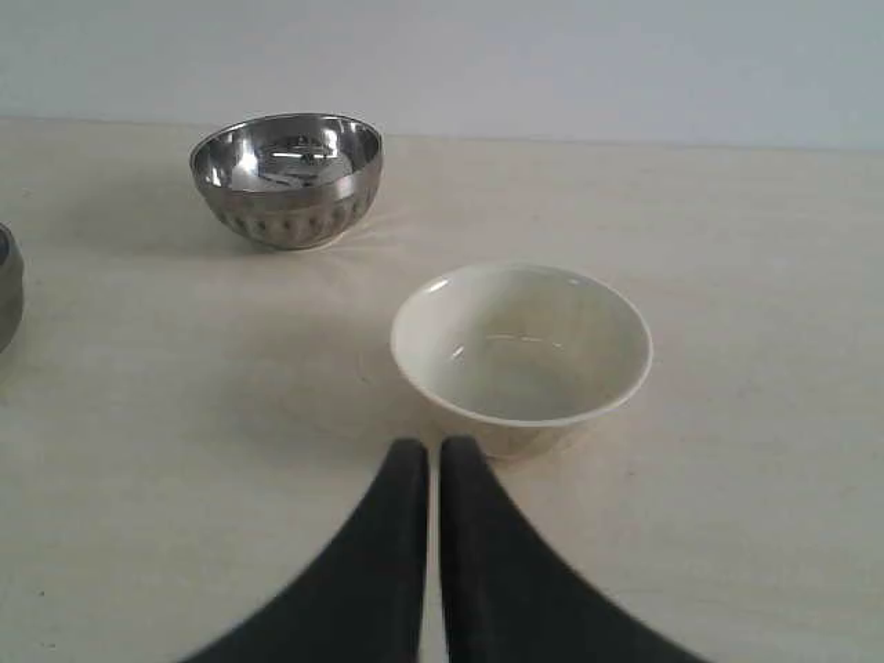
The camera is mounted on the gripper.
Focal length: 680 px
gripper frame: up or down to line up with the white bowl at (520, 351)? Down
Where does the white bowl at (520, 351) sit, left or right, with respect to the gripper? right
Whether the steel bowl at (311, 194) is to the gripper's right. Nope
